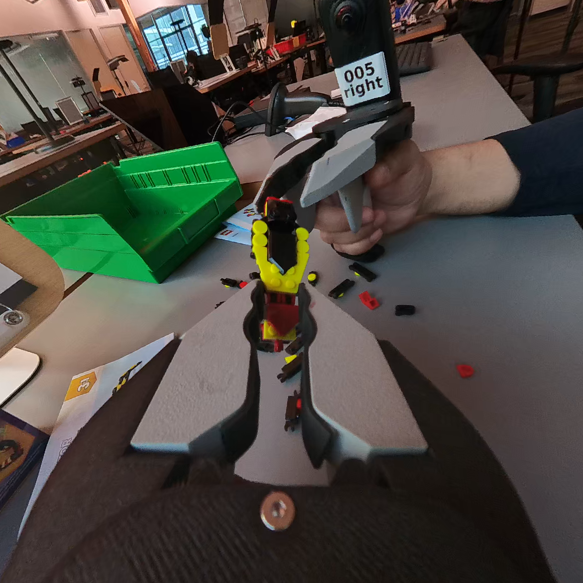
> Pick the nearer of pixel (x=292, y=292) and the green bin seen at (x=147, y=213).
Pixel (x=292, y=292)
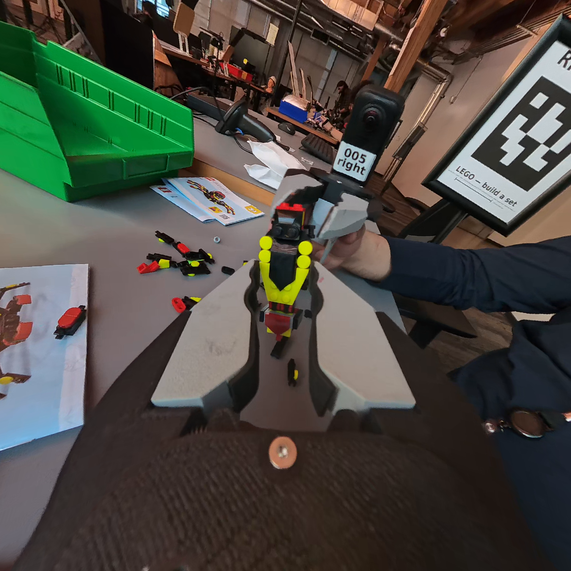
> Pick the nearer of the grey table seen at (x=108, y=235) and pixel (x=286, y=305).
Pixel (x=286, y=305)
